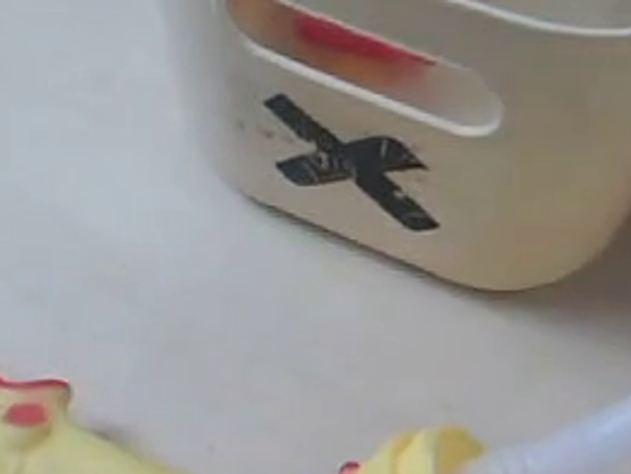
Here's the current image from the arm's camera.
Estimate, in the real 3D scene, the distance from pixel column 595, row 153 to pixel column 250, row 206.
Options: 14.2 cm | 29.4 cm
14.2 cm
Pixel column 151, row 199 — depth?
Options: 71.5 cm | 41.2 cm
41.2 cm
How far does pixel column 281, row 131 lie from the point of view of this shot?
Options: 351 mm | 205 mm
351 mm
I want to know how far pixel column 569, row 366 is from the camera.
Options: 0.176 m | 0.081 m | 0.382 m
0.382 m
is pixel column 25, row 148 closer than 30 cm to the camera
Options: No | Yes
No
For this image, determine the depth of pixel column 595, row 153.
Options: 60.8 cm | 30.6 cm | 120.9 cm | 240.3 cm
30.6 cm
